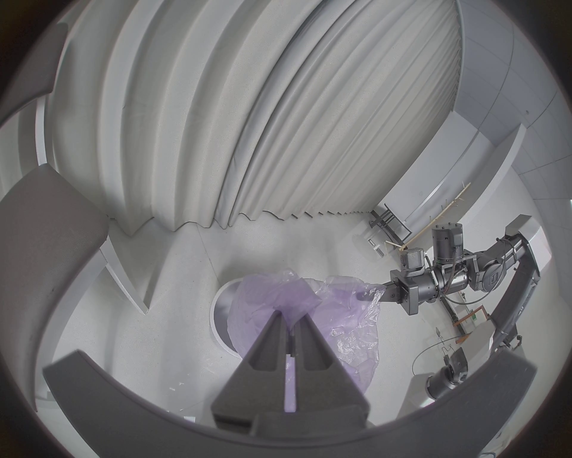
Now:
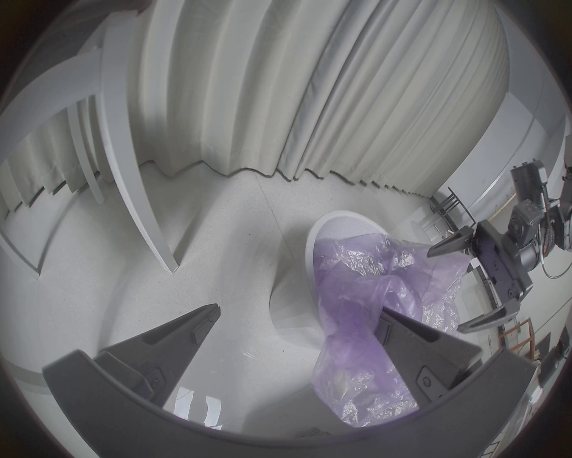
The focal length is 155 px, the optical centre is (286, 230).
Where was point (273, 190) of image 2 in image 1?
[210, 240]
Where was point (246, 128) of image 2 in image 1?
[185, 196]
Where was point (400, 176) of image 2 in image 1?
[333, 203]
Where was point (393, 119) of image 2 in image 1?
[314, 167]
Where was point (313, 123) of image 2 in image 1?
[237, 189]
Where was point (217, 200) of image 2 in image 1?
[168, 255]
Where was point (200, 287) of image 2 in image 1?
[165, 322]
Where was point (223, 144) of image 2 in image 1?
[168, 210]
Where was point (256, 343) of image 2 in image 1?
[204, 354]
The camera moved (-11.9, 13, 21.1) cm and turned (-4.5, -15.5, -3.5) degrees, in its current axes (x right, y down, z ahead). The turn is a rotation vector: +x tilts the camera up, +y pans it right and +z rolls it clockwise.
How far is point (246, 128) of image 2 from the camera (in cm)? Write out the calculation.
Same point in image 1: (185, 196)
Lens distortion: too large to triangulate
Depth ≈ 46.2 cm
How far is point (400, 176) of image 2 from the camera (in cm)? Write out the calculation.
Same point in image 1: (333, 203)
Lens distortion: too large to triangulate
Depth ≈ 115.6 cm
